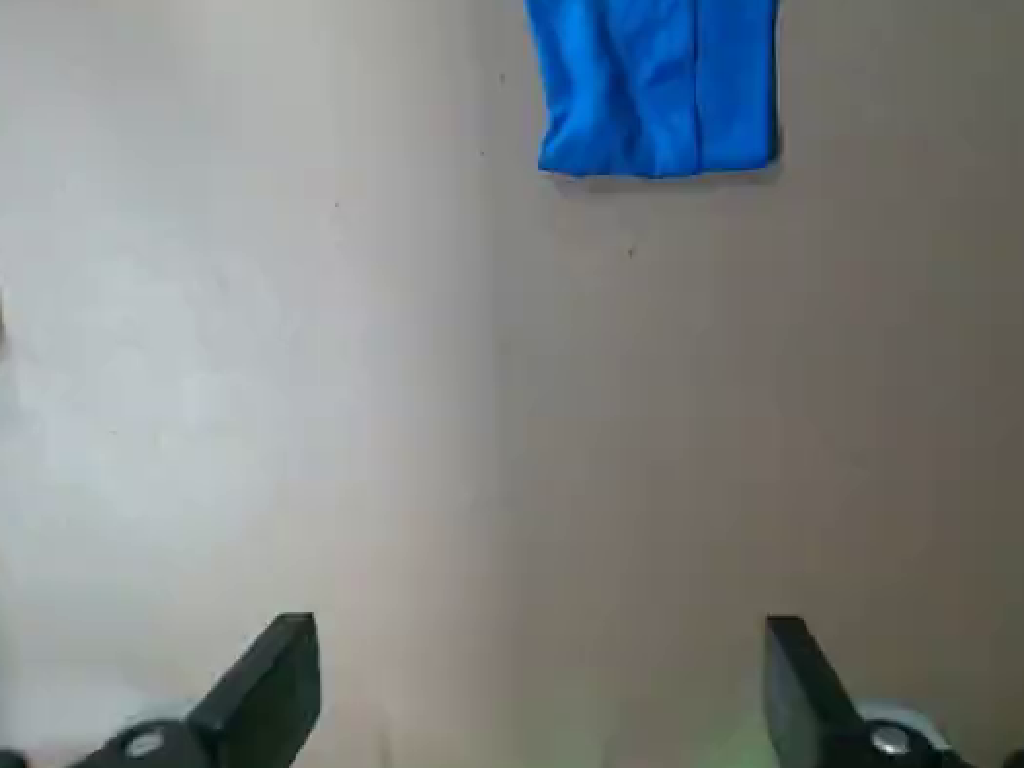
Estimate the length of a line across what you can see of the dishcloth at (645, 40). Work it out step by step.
Actual size ≈ 16.8 cm
Edges: (537, 51), (774, 28)
Size in pixels = sqrt((774 - 537)^2 + (51 - 28)^2) = 238 px
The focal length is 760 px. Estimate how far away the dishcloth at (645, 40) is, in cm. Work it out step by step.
Depth = focal length * actual size / size in pixels = 760 * 16.8 / 238 = 53.6 cm
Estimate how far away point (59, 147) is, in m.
0.565
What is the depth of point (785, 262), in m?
0.573
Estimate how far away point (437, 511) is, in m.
0.628
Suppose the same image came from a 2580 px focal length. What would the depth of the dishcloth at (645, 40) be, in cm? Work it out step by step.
Depth = focal length * actual size / size in pixels = 2580 * 16.8 / 238 = 182.1 cm
